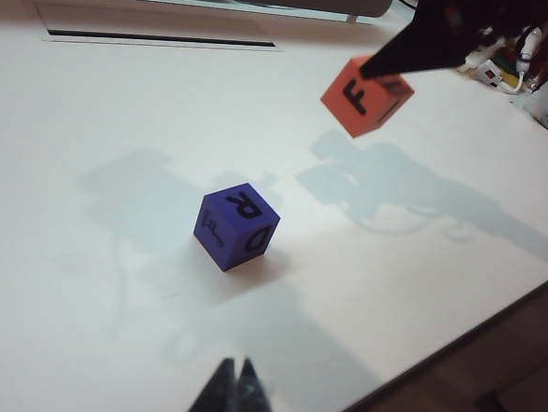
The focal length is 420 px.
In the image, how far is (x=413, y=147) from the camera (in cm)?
66.8

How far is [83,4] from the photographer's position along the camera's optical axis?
0.65m

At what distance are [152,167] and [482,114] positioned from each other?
72.0cm

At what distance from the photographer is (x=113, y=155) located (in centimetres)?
44.1

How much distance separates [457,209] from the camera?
58.1cm

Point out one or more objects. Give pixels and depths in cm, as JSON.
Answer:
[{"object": "purple block", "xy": [236, 225], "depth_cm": 35.4}, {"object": "orange block", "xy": [367, 94], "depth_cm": 35.9}]

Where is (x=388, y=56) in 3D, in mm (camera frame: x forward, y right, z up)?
(338, 92, 120)

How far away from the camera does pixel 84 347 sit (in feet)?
0.97

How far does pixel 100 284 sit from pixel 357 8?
895mm

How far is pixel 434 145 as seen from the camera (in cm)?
69.9

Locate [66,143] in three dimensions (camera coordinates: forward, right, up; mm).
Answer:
(431, -209, 63)

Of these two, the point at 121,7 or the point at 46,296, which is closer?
the point at 46,296

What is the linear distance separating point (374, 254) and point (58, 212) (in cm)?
31.4

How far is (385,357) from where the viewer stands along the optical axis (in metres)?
0.37

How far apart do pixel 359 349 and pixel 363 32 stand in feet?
2.77

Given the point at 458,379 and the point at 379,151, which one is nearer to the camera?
the point at 458,379

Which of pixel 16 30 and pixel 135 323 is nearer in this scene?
pixel 135 323

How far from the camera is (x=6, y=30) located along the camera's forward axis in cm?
53.9
